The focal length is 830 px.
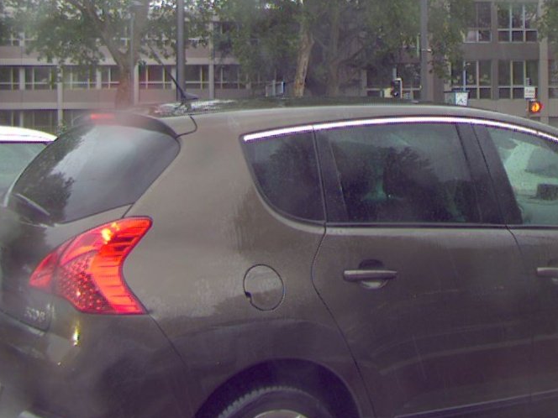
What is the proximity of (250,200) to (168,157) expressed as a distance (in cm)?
31

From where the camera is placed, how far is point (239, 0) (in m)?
43.9

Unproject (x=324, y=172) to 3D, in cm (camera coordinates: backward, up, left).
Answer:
(-303, 13, -17)

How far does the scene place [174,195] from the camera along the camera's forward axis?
275 cm

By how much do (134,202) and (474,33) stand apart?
59.5 meters

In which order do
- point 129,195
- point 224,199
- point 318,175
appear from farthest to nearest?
point 318,175 > point 224,199 > point 129,195

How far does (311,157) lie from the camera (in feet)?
9.33

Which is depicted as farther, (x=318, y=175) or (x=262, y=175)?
(x=318, y=175)

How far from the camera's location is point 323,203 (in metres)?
2.94

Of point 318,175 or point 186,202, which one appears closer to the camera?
point 186,202

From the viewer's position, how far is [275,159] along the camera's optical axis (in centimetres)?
288

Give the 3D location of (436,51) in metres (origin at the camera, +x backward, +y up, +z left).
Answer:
(-49.78, 9.24, -9.61)

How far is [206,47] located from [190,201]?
176 feet

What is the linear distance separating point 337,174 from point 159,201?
2.15 ft

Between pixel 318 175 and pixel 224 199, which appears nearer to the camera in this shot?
pixel 224 199

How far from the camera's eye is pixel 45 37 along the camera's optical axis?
1463 inches

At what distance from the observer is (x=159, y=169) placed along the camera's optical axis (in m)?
2.75

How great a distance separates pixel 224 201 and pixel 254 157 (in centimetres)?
19

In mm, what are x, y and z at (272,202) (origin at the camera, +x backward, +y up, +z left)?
(-2925, 25, 24)

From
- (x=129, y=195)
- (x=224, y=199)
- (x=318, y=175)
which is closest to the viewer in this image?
(x=129, y=195)

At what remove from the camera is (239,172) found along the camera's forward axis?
2.86 meters

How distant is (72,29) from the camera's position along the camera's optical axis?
34.6 meters

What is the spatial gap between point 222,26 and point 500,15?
69.5ft
